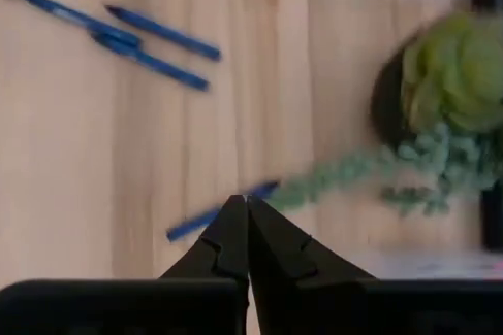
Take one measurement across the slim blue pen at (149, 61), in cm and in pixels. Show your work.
Actual span ≈ 8.8 cm
Edge pixels: (91, 34), (207, 88)
Span in pixels = sqrt((207 - 91)^2 + (88 - 34)^2) = 128 px
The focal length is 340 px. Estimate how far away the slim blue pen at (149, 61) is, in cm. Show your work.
Distance = focal length * actual span / span in pixels = 340 * 8.8 / 128 = 23.4 cm
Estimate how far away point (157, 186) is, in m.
0.23
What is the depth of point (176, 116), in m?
0.24
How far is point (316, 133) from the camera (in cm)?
24.5
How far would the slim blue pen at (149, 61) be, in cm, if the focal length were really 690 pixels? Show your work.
Distance = focal length * actual span / span in pixels = 690 * 8.8 / 128 = 47.4 cm
